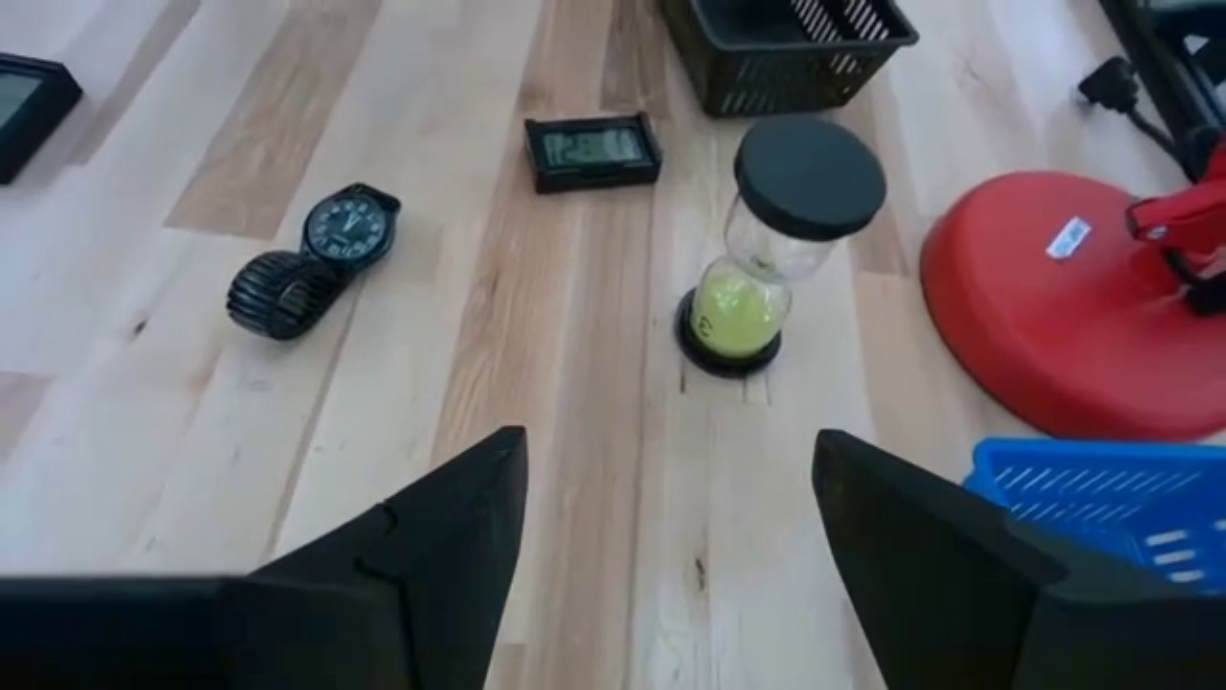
Q: depth of the blue tray near (1131,497)
A: 222 mm
Q: The small black digital clock near (589,154) — real length?
A: 63 mm
Q: So how far away from us is the black basket near (780,56) in this picture?
A: 303 mm
